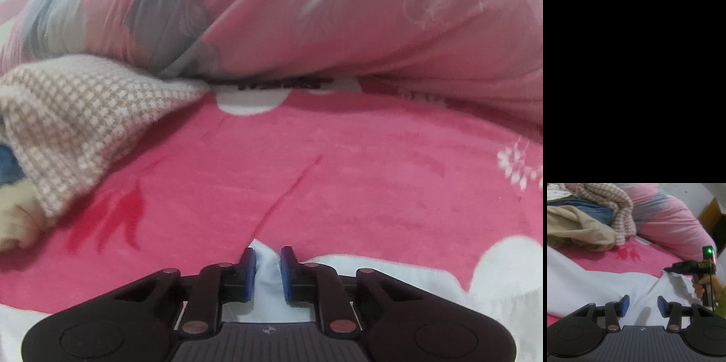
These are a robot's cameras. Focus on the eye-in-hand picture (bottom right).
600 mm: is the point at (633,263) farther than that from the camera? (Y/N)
N.
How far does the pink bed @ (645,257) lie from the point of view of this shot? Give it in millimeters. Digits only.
373
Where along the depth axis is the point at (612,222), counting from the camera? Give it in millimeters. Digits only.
250
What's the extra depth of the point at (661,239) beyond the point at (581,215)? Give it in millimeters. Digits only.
357
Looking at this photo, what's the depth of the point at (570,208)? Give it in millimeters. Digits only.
143
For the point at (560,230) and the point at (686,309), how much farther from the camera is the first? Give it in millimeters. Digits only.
53
